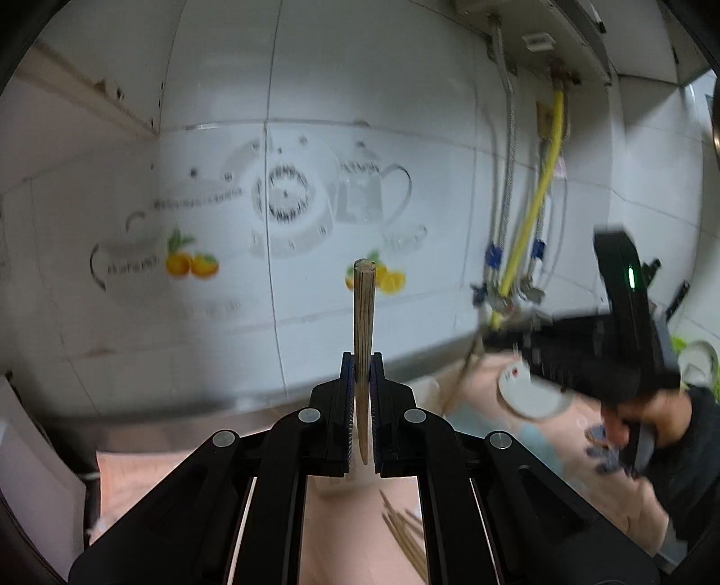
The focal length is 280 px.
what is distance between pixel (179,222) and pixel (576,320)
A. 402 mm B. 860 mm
A. 402 mm
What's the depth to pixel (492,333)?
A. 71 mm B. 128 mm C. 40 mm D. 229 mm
D. 229 mm
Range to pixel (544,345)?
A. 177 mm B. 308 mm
A. 177 mm
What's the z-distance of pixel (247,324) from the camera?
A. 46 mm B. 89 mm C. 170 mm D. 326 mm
D. 326 mm
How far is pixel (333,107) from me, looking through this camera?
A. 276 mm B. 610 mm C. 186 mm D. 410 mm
A. 276 mm
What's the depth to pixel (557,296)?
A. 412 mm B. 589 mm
B. 589 mm
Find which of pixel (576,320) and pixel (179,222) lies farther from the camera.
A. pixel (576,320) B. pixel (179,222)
B. pixel (179,222)
